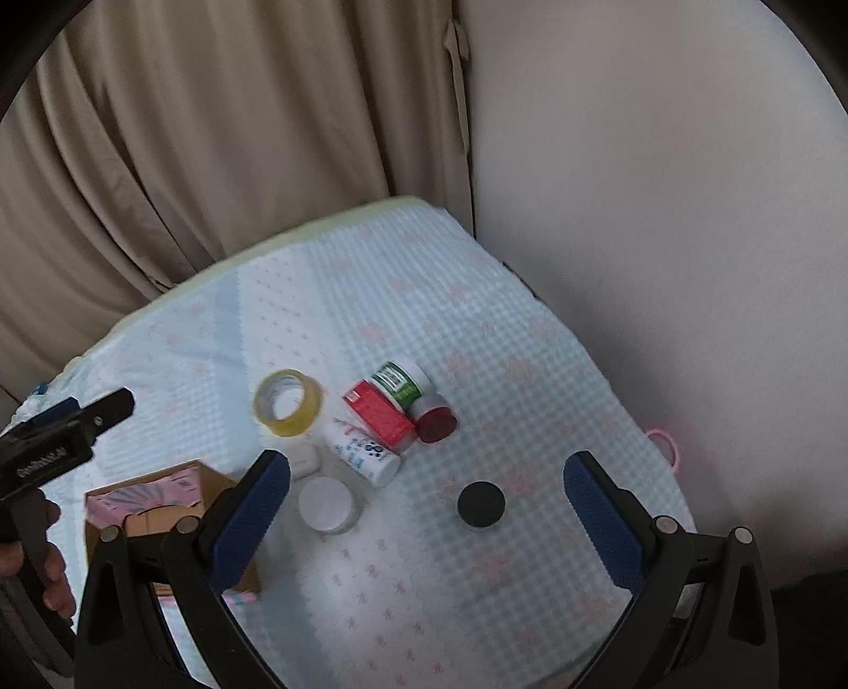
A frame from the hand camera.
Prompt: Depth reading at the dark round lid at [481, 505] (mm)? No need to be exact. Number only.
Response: 309

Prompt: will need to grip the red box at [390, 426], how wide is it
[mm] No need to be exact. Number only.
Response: 42

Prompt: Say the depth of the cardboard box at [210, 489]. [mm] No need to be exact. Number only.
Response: 307

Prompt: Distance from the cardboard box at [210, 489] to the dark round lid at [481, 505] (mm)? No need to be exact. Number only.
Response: 314

